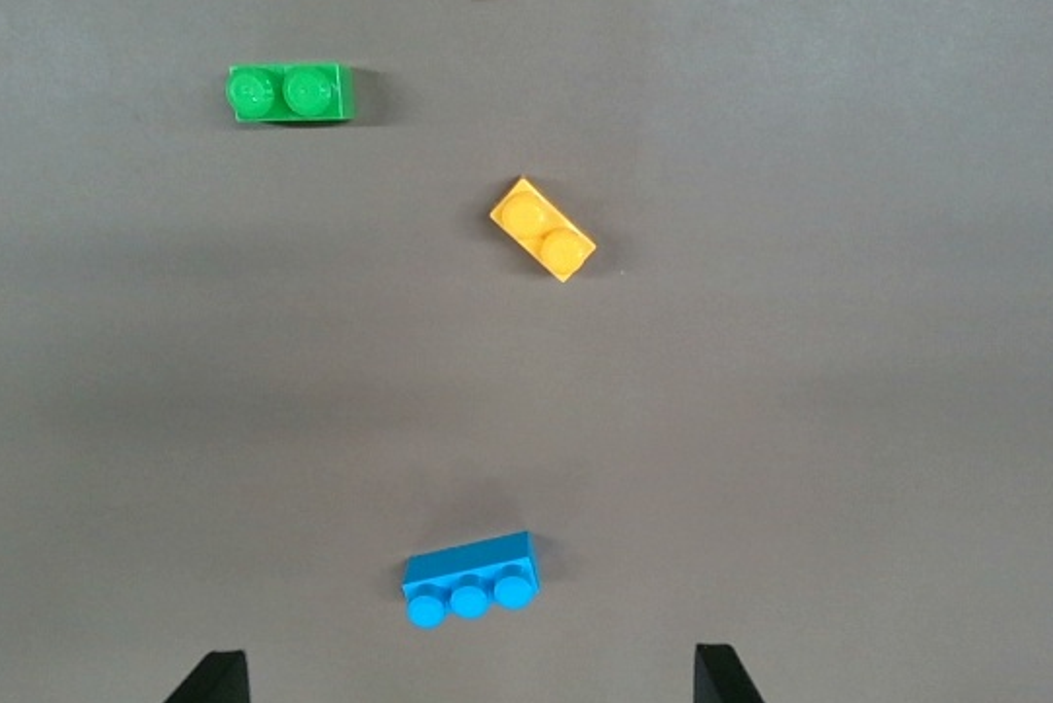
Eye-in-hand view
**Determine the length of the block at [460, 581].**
9.5 cm

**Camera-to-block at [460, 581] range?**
53.4 cm

